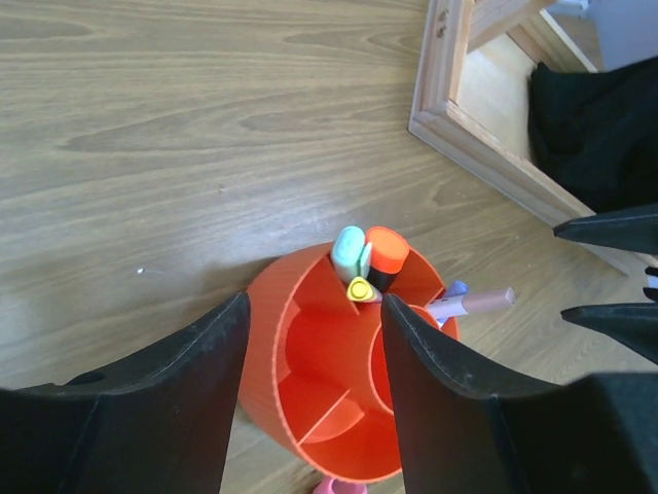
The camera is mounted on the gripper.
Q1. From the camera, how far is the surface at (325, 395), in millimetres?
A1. 239 millimetres

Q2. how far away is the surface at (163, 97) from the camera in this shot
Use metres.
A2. 0.281 metres

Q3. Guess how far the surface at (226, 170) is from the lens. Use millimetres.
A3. 303 millimetres

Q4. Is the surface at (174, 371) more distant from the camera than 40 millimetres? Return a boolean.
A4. True

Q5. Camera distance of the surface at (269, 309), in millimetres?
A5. 226 millimetres

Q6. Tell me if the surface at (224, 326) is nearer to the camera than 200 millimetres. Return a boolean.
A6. True

